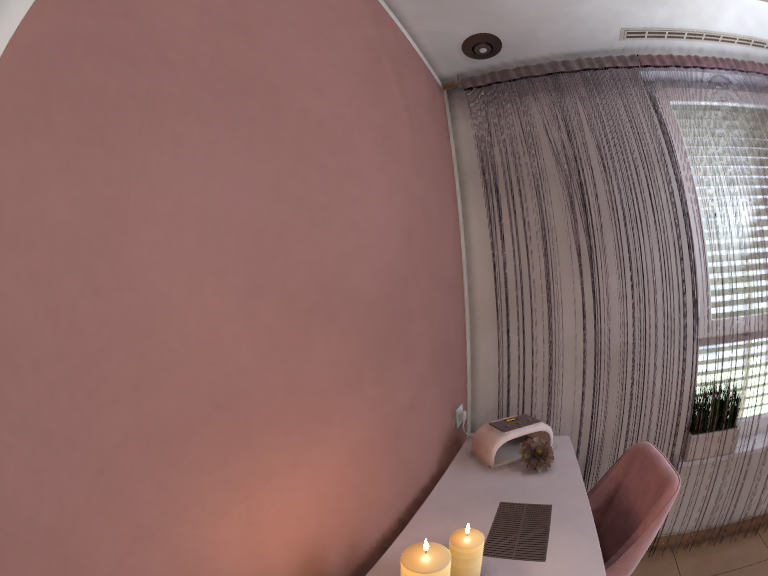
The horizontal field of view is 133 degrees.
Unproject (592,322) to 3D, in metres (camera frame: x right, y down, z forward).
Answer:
(0.902, 0.149, 1.225)

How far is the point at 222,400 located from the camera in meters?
0.37

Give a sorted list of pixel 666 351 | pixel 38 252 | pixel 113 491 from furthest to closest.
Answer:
pixel 666 351
pixel 113 491
pixel 38 252

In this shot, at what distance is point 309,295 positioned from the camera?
543mm

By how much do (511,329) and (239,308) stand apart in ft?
4.14

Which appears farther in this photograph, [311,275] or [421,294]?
[421,294]

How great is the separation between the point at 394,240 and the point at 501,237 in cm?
67.8

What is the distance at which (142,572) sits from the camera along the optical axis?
0.673 feet

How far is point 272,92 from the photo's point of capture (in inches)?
18.54

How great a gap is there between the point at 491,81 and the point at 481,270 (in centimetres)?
93.7

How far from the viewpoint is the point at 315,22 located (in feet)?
1.87

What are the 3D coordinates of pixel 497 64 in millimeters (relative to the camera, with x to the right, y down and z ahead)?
(562, -1106, 1304)

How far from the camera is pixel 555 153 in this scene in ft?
3.95

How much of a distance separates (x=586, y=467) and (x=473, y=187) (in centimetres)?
139.6

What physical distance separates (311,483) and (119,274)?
448 mm

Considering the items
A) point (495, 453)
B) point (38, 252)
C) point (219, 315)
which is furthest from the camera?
point (495, 453)

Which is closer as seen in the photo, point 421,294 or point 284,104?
point 284,104

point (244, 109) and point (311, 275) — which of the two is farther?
point (311, 275)

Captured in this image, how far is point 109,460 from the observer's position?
0.22 meters

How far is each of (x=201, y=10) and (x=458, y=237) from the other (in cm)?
127.3

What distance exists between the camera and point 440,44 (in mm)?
1191

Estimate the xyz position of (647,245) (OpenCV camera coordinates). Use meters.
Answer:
(1.145, -0.185, 1.105)

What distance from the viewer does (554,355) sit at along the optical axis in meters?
1.30
